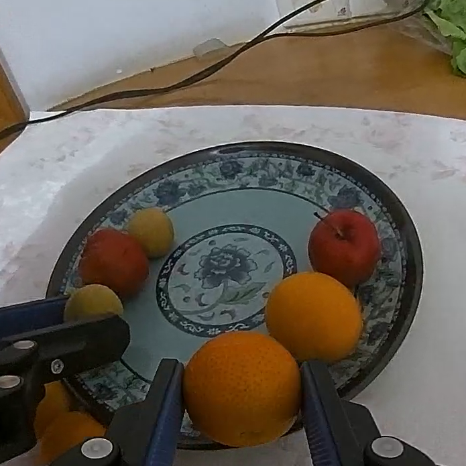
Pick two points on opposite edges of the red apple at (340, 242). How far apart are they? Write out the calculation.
Real size ~ 2.9 cm
Edges: (313, 229), (378, 261)
Size in pixels = sqrt((378 - 313)**2 + (261 - 229)**2) = 72 px
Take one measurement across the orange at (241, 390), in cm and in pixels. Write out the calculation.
Real size ~ 3.3 cm
Edges: (238, 332), (245, 446)
Size in pixels = sqrt((245 - 238)**2 + (446 - 332)**2) = 114 px
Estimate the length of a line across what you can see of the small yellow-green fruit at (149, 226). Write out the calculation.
Real size ~ 2.6 cm
Edges: (137, 210), (169, 250)
Size in pixels = sqrt((169 - 137)**2 + (250 - 210)**2) = 51 px
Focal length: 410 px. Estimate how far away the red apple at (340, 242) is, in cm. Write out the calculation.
Depth = focal length * real size / size in pixels = 410 * 2.9 / 72 = 16.5 cm
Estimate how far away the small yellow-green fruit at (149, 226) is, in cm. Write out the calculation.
Depth = focal length * real size / size in pixels = 410 * 2.6 / 51 = 20.9 cm
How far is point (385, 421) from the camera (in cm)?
13.8
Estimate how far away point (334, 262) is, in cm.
15.8
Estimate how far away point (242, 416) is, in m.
0.11
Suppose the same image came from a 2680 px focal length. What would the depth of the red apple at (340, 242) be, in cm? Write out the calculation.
Depth = focal length * real size / size in pixels = 2680 * 2.9 / 72 = 107.9 cm
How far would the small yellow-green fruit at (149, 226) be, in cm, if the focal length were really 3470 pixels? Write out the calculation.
Depth = focal length * real size / size in pixels = 3470 * 2.6 / 51 = 176.9 cm
